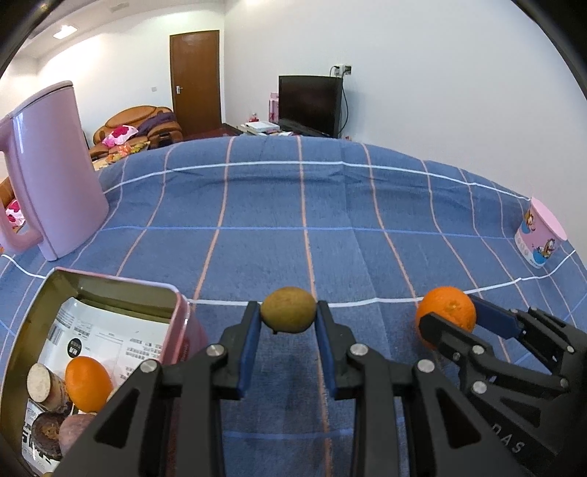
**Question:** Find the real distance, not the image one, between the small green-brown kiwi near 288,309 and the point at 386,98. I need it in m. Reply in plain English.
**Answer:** About 1.429m, straight-line.

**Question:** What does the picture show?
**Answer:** A black gripper holds a small round brownish-green object over a table, with a container of round items on the left, a pink pitcher behind it and a second black gripper on the right near an orange object.

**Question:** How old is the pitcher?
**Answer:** Can't tell from the photo.

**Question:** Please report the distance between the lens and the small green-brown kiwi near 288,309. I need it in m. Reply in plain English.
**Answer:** Maybe 0.106m.

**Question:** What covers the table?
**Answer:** A blue striped cloth.

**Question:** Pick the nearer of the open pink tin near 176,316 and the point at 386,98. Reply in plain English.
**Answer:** The open pink tin near 176,316 is closest.

